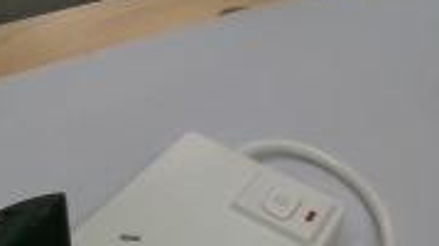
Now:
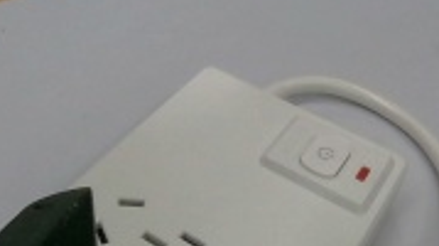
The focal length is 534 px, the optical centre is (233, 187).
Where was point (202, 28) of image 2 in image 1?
[184, 98]
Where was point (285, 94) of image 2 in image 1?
[252, 154]
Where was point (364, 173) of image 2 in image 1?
[311, 215]
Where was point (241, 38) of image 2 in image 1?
[217, 106]
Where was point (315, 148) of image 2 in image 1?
[273, 196]
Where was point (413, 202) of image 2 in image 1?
[354, 240]
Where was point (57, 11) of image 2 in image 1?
[63, 82]
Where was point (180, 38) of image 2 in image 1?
[166, 106]
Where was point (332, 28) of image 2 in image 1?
[292, 98]
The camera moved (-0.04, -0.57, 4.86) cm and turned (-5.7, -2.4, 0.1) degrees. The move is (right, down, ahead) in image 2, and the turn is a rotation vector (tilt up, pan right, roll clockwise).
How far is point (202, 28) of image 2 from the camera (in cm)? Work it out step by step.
Same point in image 1: (184, 98)
Lens distortion: small
With the camera's turn undone = (184, 98) rotated by (5.7, 2.4, -0.1) degrees = (205, 43)
Disparity in y = 43 - 28 = 15 px
Pixels from centre = 43 - 187 = -144 px
Depth = (focal length * move down - pixels from centre * move ahead) / disparity = (534 * (-0.57) - (-144) * 4.86) / 15 = (-304.38 - (-699.84)) / 15 = 395.46 / 15 = 26.4 cm
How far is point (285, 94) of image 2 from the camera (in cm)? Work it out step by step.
Same point in image 1: (252, 154)
Lens distortion: small
With the camera's turn undone = (252, 154) rotated by (5.7, 2.4, -0.1) degrees = (275, 100)
Disparity in x = 275 - 285 = -10 px
Pixels from centre = 275 - 233 = 42 px
Depth = (focal length * move right - pixels from centre * move ahead) / disparity = (534 * (-0.04) - 42 * 4.86) / (-10) = (-21.36 - 204.12) / (-10) = -225.48 / (-10) = 22.5 cm
